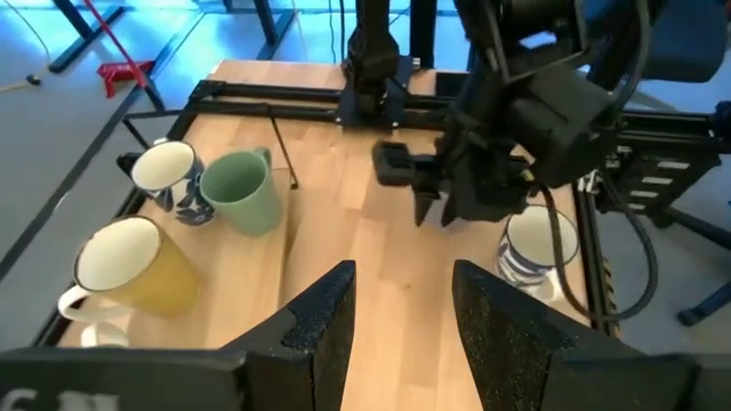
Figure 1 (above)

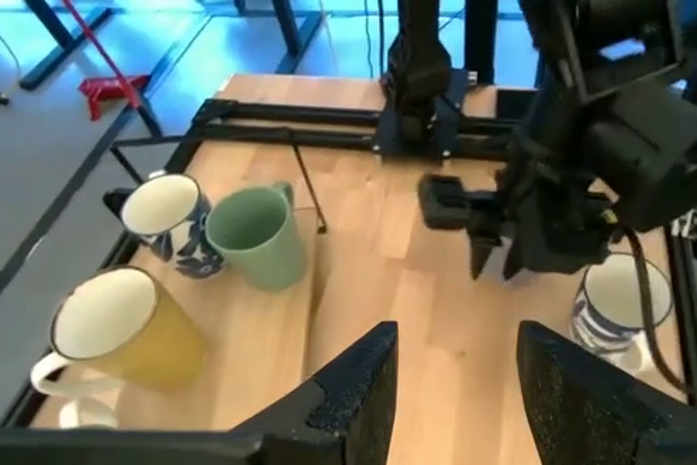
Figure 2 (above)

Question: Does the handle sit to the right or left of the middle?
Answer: Left.

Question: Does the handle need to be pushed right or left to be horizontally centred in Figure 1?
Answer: Right.

